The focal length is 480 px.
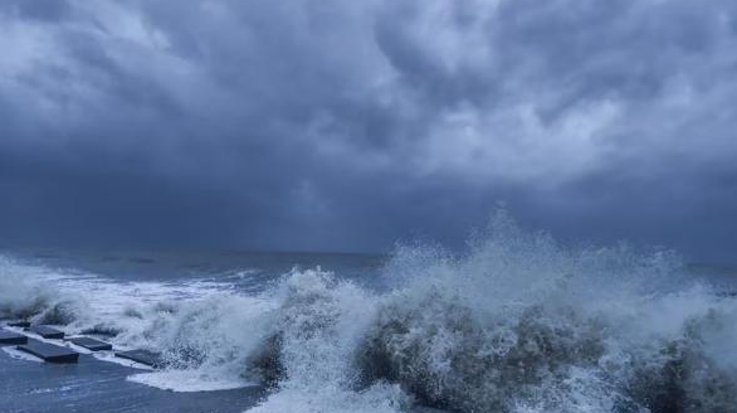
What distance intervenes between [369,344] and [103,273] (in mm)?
29724

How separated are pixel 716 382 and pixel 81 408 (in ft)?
22.7

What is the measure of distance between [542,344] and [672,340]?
140 centimetres

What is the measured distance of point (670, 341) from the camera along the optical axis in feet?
18.7

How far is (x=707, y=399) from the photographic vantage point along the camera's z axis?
5218 millimetres

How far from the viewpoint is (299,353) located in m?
6.99

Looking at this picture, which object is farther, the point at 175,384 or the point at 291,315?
the point at 291,315

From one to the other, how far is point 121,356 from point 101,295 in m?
12.3

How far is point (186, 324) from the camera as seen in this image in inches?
353

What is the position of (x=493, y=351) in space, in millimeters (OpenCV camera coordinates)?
(1522, 1803, 5909)

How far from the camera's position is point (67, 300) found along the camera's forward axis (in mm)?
11965

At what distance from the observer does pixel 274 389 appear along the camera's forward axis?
6.25 metres

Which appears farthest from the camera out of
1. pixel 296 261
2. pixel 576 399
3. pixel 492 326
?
pixel 296 261

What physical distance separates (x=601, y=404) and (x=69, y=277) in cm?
2869

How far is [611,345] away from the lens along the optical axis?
19.1 ft

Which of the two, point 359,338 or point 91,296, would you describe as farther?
point 91,296

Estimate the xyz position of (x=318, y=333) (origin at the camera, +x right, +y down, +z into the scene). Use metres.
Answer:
(-0.80, 2.02, 7.48)

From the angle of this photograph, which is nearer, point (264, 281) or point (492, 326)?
point (492, 326)

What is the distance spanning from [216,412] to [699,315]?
5739mm

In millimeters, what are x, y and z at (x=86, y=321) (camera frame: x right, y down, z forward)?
(-6831, 2804, 11101)

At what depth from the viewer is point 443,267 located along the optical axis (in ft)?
24.2

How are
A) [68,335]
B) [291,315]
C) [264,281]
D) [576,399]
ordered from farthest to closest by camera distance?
[264,281], [68,335], [291,315], [576,399]

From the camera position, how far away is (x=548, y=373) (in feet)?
18.6
